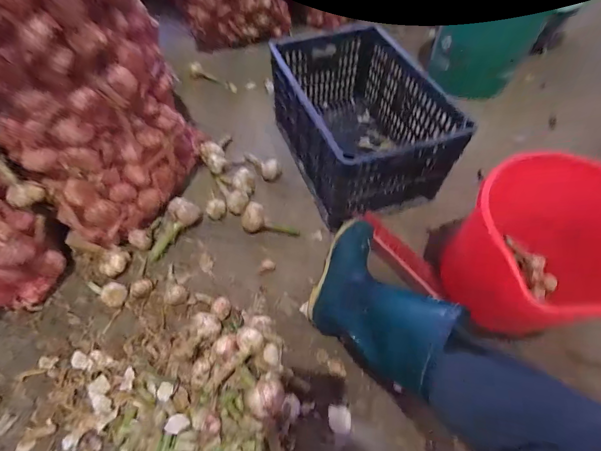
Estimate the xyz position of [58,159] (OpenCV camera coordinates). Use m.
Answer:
(-0.429, -0.117, 0.543)

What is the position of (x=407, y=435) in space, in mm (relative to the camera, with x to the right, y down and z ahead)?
(181, 354, 516)

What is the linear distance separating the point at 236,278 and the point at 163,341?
7.00 inches

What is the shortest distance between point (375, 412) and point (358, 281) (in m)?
0.229

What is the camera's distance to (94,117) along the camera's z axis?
1.777 ft

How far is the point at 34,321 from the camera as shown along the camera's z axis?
58.4 cm

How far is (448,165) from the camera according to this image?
668 mm

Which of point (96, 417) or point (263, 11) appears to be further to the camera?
point (263, 11)

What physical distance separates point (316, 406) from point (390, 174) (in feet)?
1.504

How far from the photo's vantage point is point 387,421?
52.7cm

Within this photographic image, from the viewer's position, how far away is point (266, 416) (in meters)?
0.478

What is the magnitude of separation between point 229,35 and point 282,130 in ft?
1.560

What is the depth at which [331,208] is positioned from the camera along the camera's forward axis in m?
0.659

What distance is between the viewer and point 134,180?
2.065 feet

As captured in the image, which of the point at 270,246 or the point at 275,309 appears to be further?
the point at 270,246

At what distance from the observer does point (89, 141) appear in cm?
55.3

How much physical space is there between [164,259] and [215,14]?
33.10 inches

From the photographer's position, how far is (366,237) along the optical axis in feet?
2.059

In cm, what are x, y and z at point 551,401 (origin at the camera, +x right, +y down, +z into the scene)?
(27.1, 19.0, 33.0)

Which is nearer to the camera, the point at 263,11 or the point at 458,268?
the point at 458,268

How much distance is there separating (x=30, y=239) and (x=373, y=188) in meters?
0.657

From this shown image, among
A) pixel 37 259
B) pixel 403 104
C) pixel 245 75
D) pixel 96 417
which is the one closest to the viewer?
pixel 96 417

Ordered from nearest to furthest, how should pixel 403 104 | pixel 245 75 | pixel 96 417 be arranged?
pixel 96 417, pixel 403 104, pixel 245 75
